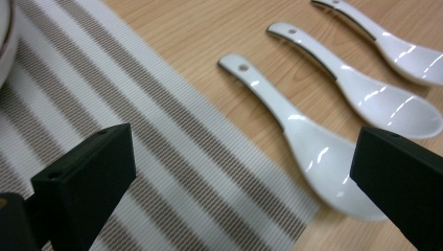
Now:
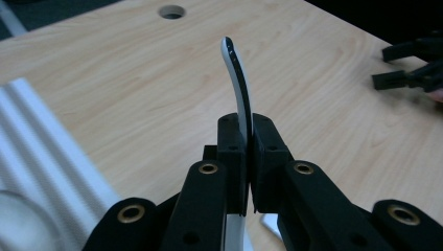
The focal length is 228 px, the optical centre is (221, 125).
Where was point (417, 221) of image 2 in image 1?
on the gripper
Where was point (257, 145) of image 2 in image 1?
on the gripper
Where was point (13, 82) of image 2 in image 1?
out of view
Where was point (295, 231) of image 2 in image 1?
on the gripper
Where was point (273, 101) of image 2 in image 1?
out of view
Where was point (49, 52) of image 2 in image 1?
out of view
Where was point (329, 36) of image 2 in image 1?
out of view
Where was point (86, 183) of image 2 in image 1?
out of view
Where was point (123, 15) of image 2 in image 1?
out of view
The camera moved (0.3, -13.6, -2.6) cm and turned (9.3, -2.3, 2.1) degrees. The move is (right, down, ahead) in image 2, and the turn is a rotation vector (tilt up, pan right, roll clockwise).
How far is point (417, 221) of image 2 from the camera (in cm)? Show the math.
Match in image 1: it moves with the camera, so can't triangulate
Estimated depth ≈ 5.5 cm
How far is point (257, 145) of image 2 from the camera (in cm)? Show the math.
Match in image 1: it moves with the camera, so can't triangulate
Estimated depth ≈ 8.5 cm
